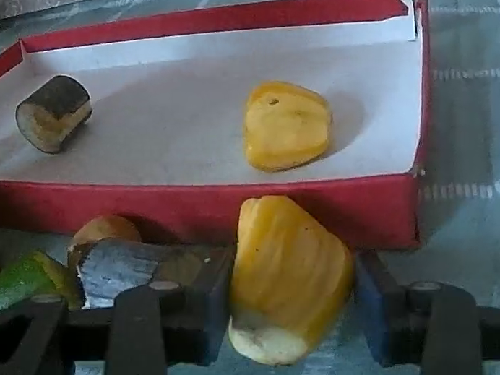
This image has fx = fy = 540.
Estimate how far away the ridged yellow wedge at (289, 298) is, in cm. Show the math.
Physical span ≈ 4.1 cm
Edges: (281, 365), (301, 207)
Span in pixels = √((301 − 281)² + (365 − 207)²) = 159 px
Depth = focal length × physical span / span in pixels = 540 × 4.1 / 159 = 13.9 cm
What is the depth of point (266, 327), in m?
0.123
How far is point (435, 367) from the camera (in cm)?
6.8
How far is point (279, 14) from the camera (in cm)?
34.9
